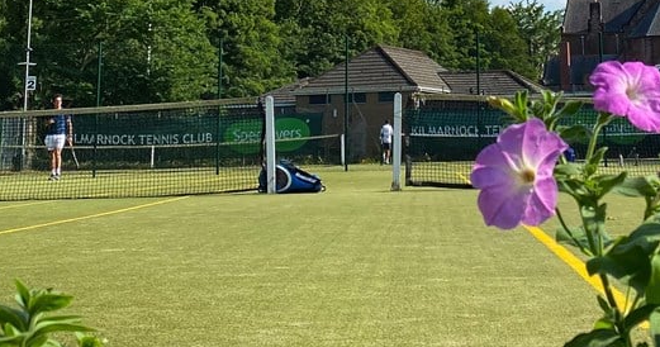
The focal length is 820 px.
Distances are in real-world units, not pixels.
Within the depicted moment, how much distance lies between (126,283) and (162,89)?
32.5m

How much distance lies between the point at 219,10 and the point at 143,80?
59.8 feet

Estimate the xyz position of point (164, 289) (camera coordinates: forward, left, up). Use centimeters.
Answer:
(410, 79, -55)

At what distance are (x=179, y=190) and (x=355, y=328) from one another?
41.1ft

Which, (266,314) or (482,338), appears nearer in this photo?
(482,338)

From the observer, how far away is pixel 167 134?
25567mm

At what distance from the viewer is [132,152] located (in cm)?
2619

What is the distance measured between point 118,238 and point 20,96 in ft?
102

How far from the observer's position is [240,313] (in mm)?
3400

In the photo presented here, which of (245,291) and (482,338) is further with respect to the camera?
(245,291)

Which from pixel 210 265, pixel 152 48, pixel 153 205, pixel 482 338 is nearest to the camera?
pixel 482 338

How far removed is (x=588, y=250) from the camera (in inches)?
46.9

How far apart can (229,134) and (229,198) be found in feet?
46.8

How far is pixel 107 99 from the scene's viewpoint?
35.7 m

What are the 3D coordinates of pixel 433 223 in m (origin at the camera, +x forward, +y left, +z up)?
(7.13, -0.91, -0.43)

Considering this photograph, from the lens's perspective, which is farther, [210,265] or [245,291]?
[210,265]

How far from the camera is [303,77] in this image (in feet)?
202

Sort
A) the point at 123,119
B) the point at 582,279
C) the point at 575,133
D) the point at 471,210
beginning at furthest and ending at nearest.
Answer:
the point at 123,119 > the point at 471,210 > the point at 582,279 > the point at 575,133

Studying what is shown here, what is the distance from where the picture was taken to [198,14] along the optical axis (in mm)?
49995

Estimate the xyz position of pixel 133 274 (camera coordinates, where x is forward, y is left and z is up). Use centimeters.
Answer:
(465, 106, -54)

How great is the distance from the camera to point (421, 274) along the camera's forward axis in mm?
4313

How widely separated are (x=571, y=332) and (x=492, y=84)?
50708mm

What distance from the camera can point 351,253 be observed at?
5198 millimetres
